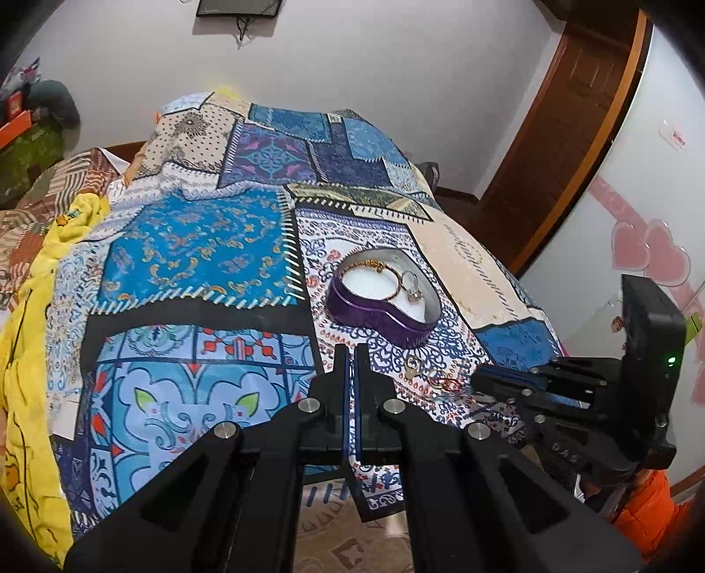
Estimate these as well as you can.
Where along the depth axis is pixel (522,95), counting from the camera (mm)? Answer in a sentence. The camera sees pixel (522,95) at a depth of 1414 millimeters.
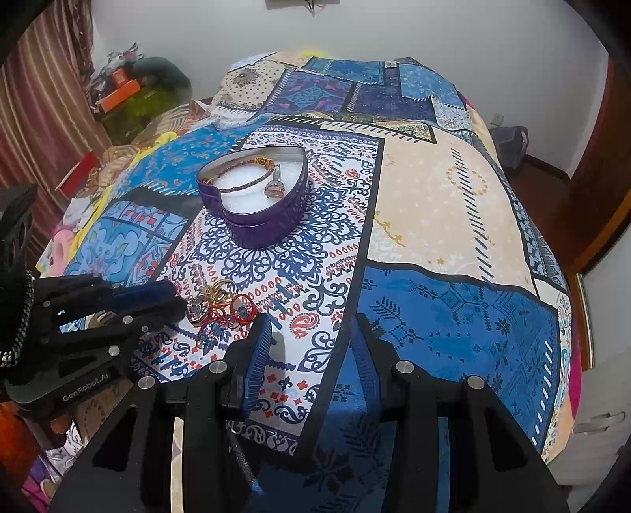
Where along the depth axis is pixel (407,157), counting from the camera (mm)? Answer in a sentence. The camera sees pixel (407,157) at a depth of 250 millimeters.
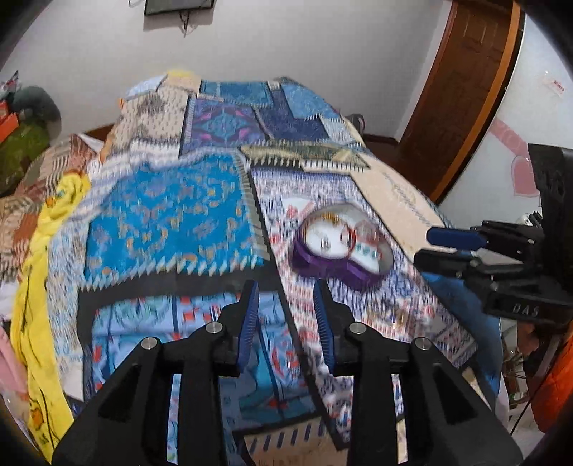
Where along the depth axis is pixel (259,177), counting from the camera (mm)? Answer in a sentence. The camera sees pixel (259,177) at a depth of 284 millimeters.
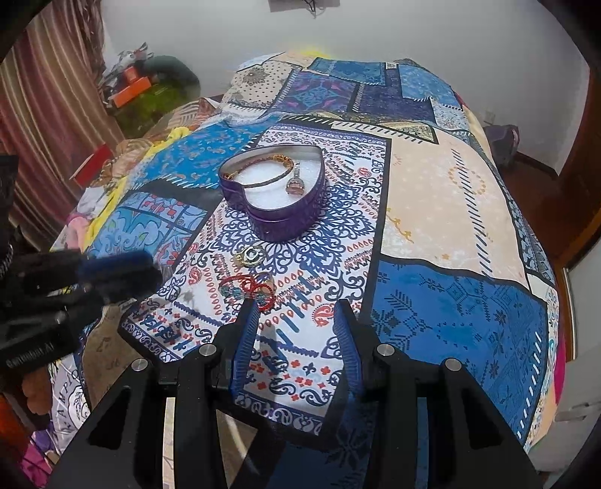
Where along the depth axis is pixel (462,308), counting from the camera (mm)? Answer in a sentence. The camera sees pixel (462,308) at a depth of 124 millimeters.
